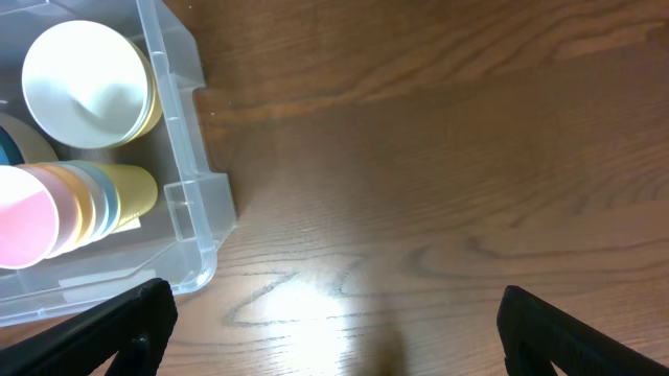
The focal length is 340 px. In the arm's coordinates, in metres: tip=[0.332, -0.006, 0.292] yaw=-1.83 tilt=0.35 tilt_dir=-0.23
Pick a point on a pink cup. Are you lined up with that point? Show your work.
Pink cup: pixel (28, 212)
Going straight down, the gripper lands at: (335, 196)
Offset right in the image ~ -0.220 m
Offset up in the image ~ 0.004 m
Image right, in the arm's axes = (cos(yaw), sin(yaw)) = (cos(-1.83), sin(-1.83)) = (-0.256, -0.967)
Image up, in the arm's axes = (-sin(yaw), cos(yaw)) = (0.967, -0.256)
Move = offset right * image right + offset up * image up = -0.220 * (-0.256, -0.967) + 0.004 * (0.967, -0.256) = (0.060, 0.212) m
Target = tip + move = (0.332, -0.006) + (0.060, 0.212) = (0.392, 0.206) m
Length of the move = sqrt(0.060**2 + 0.212**2) = 0.220 m
Lined up (within 0.02 m)? 0.220 >= 0.02, so no
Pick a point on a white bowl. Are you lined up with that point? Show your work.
White bowl: pixel (85, 78)
Going straight down, the gripper lands at: (335, 196)
Offset right in the image ~ -0.255 m
Offset up in the image ~ 0.125 m
Image right, in the arm's axes = (cos(yaw), sin(yaw)) = (cos(-1.83), sin(-1.83)) = (-0.256, -0.967)
Image up, in the arm's axes = (-sin(yaw), cos(yaw)) = (0.967, -0.256)
Move = offset right * image right + offset up * image up = -0.255 * (-0.256, -0.967) + 0.125 * (0.967, -0.256) = (0.186, 0.215) m
Target = tip + move = (0.332, -0.006) + (0.186, 0.215) = (0.518, 0.209) m
Length of the move = sqrt(0.186**2 + 0.215**2) = 0.284 m
Lined up (within 0.02 m)? 0.284 >= 0.02, so no
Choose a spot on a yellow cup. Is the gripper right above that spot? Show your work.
Yellow cup: pixel (131, 178)
Going straight down, the gripper lands at: (335, 196)
Offset right in the image ~ -0.210 m
Offset up in the image ~ 0.024 m
Image right, in the arm's axes = (cos(yaw), sin(yaw)) = (cos(-1.83), sin(-1.83)) = (-0.256, -0.967)
Image up, in the arm's axes = (-sin(yaw), cos(yaw)) = (0.967, -0.256)
Move = offset right * image right + offset up * image up = -0.210 * (-0.256, -0.967) + 0.024 * (0.967, -0.256) = (0.077, 0.197) m
Target = tip + move = (0.332, -0.006) + (0.077, 0.197) = (0.409, 0.191) m
Length of the move = sqrt(0.077**2 + 0.197**2) = 0.212 m
Lined up (within 0.02 m)? 0.212 >= 0.02, so no
